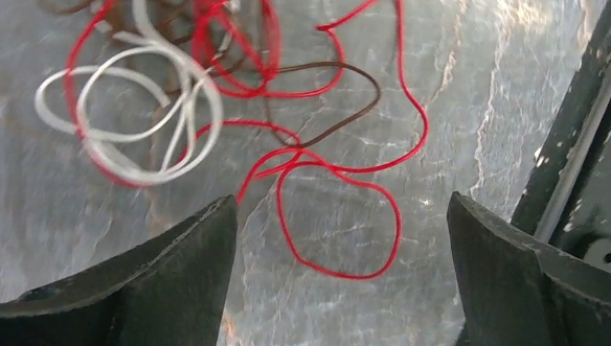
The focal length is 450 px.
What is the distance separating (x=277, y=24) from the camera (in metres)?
0.196

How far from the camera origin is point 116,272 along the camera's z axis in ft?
0.296

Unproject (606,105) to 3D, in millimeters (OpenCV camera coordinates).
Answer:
(156, -35, 217)

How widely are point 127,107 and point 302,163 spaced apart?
80mm

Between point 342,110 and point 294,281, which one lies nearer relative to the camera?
point 342,110

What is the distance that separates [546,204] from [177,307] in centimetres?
20.4

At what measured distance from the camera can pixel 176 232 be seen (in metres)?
0.114

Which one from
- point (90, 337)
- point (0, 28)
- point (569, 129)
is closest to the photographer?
point (90, 337)

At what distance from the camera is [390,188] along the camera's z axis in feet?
0.721

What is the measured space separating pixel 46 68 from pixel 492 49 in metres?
0.197

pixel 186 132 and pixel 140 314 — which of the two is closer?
pixel 140 314

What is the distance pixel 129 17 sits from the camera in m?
0.192

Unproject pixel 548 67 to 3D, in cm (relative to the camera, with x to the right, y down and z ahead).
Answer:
(12.0, -5.2, 20.9)

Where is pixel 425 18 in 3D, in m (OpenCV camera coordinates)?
(0.055, -0.071, 0.199)

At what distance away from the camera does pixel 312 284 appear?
23.1cm

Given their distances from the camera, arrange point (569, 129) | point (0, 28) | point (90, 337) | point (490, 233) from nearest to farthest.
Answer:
point (90, 337), point (490, 233), point (0, 28), point (569, 129)

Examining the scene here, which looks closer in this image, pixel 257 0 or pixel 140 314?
pixel 140 314

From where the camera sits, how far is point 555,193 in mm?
230

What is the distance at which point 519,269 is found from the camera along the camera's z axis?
0.087m

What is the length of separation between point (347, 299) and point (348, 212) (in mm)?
47

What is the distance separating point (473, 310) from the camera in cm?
12.1

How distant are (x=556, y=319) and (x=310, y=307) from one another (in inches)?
6.77

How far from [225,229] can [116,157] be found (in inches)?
3.74
